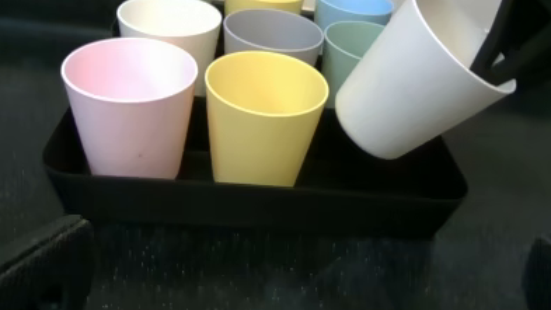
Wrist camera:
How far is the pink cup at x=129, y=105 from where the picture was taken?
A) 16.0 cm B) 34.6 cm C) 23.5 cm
C) 23.5 cm
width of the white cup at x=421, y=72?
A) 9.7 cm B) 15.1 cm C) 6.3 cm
C) 6.3 cm
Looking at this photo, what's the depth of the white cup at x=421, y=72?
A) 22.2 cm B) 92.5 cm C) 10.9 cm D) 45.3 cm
A) 22.2 cm
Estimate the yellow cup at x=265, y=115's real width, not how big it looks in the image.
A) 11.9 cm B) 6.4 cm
B) 6.4 cm
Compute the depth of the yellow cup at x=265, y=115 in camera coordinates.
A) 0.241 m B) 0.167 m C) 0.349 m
A) 0.241 m
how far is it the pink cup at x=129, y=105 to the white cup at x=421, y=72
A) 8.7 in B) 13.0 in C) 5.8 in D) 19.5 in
C) 5.8 in
